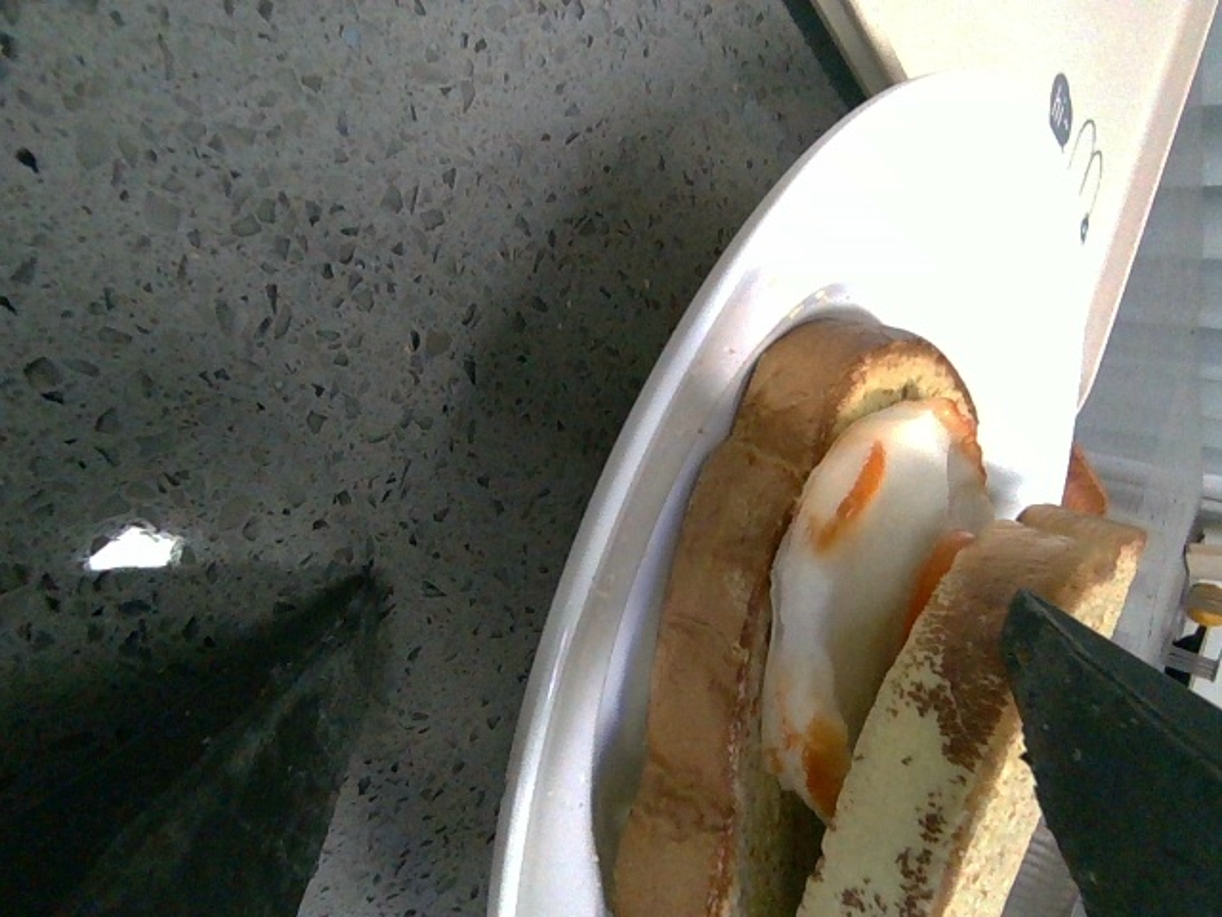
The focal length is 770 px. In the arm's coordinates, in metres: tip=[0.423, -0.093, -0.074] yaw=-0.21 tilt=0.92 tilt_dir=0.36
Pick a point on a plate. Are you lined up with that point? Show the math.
Plate: pixel (927, 220)
Where the gripper would land if lowered vertically: (546, 574)
Offset right in the image ≈ 0.061 m
Offset up in the image ≈ 0.062 m
Image right, in the arm's axes = (cos(yaw), sin(yaw)) = (cos(-0.21), sin(-0.21)) = (0.978, -0.208)
Image up, in the arm's axes = (-sin(yaw), cos(yaw)) = (0.208, 0.978)
Move = offset right × image right + offset up × image up = 0.061 × (0.978, -0.208) + 0.062 × (0.208, 0.978) = (0.073, 0.048) m
Goal = tip + move = (0.423, -0.093) + (0.073, 0.048) = (0.496, -0.045) m
Length of the move = √(0.073² + 0.048²) = 0.087 m
Lined up (within 0.02 m)? 0.087 ≥ 0.02, so no
